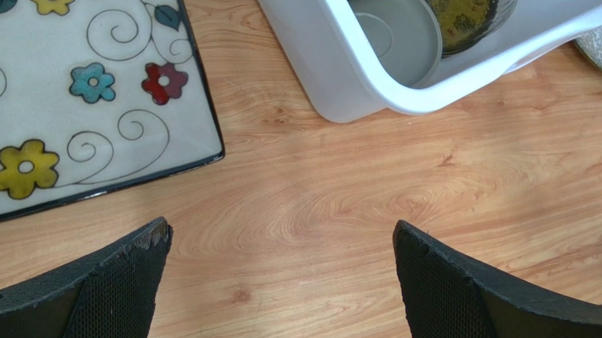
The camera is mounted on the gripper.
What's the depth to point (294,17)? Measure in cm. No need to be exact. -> 33 cm, roughly.
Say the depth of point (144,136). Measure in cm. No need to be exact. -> About 33 cm.
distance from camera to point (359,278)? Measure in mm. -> Its depth is about 385 mm.
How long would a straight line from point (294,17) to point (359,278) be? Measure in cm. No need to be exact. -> Estimated: 25 cm.
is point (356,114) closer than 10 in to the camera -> no
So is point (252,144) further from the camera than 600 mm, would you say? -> no
